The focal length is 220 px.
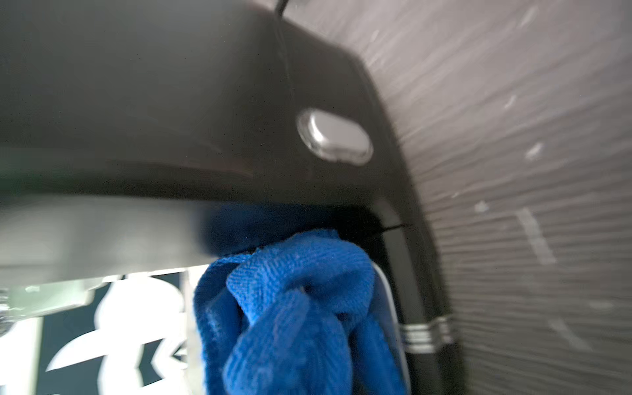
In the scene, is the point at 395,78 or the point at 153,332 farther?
the point at 153,332

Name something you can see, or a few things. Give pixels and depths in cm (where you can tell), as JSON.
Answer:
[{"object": "silver oval button", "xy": [334, 134], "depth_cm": 8.0}, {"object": "cloth", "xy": [290, 308]}]

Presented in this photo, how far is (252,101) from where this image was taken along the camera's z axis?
0.234 ft

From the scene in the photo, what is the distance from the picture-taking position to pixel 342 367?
0.062m

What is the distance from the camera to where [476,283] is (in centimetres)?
8.1

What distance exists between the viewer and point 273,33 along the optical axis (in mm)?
92

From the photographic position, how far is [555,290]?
65 millimetres

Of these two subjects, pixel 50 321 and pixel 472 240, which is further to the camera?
pixel 50 321

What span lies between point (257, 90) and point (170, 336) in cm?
80.6

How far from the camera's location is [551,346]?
66mm

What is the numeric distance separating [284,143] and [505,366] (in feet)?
0.334

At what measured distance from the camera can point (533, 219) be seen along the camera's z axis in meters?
0.069

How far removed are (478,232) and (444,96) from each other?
0.167 ft

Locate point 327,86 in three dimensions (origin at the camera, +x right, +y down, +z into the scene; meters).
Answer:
(0.010, -0.045, 0.095)

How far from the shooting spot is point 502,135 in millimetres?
75

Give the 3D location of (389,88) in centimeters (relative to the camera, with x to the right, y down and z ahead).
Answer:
(4.1, -5.0, 10.7)

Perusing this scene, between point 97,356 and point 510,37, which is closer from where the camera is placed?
point 510,37

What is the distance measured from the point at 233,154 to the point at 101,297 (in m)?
0.781
